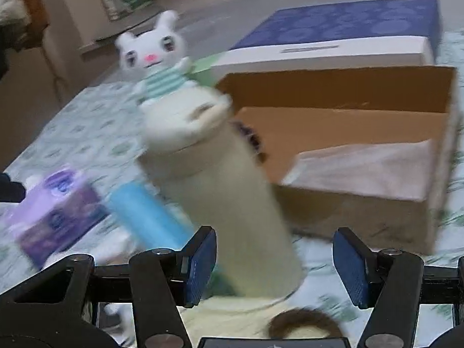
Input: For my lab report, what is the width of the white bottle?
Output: Somewhere near 62 mm.
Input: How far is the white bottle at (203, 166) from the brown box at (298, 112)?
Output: About 318 mm, straight-line.
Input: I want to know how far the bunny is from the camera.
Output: I'd say 629 mm.
